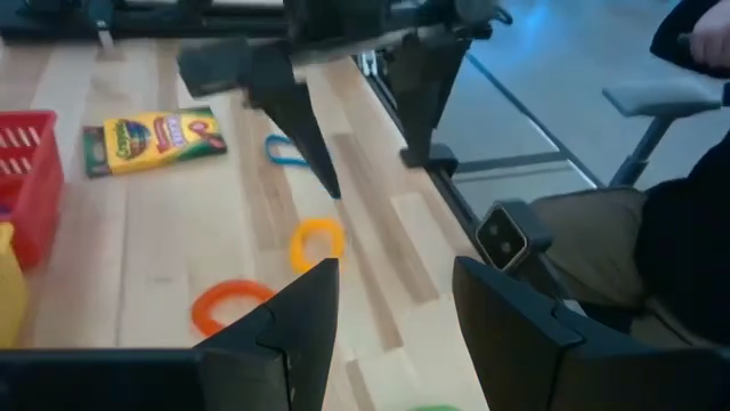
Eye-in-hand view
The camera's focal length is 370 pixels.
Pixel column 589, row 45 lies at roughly 3.2 metres from the camera.
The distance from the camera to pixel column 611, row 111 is 2.4 metres.
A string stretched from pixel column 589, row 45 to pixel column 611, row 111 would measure 1.1 metres.
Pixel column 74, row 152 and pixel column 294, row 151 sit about 0.2 metres from each other.
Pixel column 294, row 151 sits 0.4 metres from the camera.
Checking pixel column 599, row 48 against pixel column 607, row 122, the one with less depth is pixel column 607, row 122.
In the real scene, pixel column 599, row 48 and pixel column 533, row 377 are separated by 4.0 metres, point to point.
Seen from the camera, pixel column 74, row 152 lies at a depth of 0.3 metres.
